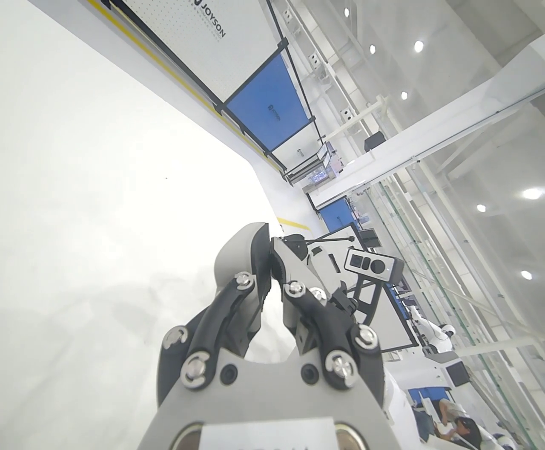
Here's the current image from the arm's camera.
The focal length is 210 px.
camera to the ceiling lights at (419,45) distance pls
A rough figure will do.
96 in
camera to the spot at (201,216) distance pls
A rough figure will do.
14 in
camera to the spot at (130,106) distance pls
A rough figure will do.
13 in
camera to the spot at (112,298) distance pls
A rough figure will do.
7 in
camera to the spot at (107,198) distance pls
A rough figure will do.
9 in
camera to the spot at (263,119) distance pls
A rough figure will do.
99 in
